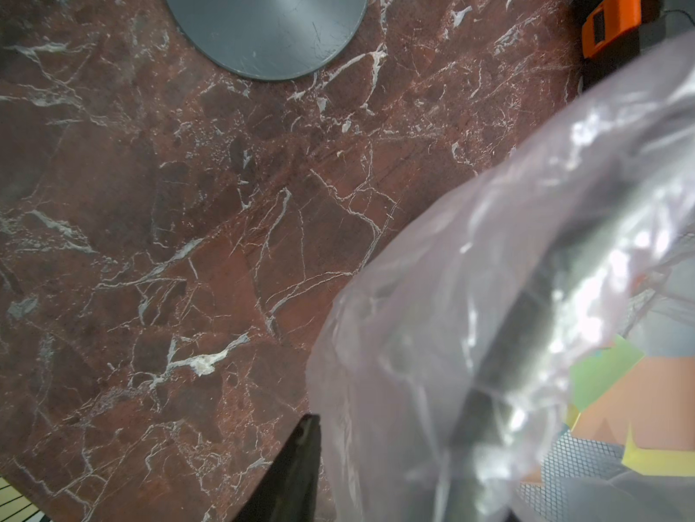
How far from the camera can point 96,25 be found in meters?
0.300

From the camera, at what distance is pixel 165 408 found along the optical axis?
327 millimetres

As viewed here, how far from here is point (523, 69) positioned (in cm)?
29.1

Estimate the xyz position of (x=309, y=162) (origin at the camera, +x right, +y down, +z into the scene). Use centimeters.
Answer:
(-3.8, -9.5, 30.4)

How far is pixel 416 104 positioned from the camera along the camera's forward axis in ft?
0.974

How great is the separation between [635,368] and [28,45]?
0.567m

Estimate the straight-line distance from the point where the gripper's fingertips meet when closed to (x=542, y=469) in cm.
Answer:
20.6

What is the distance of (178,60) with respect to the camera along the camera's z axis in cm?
30.0

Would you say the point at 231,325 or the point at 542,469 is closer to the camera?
the point at 542,469

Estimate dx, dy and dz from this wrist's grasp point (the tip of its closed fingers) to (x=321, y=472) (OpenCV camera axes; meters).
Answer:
(-0.036, 0.166, 0.229)

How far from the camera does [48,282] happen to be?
1.051 ft

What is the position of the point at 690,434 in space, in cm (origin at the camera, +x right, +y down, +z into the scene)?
(19.8, 9.4, 15.1)

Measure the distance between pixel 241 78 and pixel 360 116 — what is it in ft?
0.399

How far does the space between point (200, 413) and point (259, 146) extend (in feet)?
0.885

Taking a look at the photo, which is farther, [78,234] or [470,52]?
[78,234]

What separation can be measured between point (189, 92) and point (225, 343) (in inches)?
9.41

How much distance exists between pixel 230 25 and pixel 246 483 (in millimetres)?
437

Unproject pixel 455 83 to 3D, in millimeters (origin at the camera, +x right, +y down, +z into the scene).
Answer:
(114, -172, 294)

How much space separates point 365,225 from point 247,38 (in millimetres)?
201

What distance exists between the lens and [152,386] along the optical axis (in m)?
0.326

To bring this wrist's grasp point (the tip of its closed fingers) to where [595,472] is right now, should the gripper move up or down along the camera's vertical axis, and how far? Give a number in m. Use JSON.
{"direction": "down", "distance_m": 0.086}

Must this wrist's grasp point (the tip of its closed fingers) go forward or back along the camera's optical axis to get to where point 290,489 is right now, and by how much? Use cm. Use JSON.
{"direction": "back", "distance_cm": 2.8}

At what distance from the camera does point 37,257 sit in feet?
1.045

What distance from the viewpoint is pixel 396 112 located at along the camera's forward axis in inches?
11.74

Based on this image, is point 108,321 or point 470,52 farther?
point 108,321
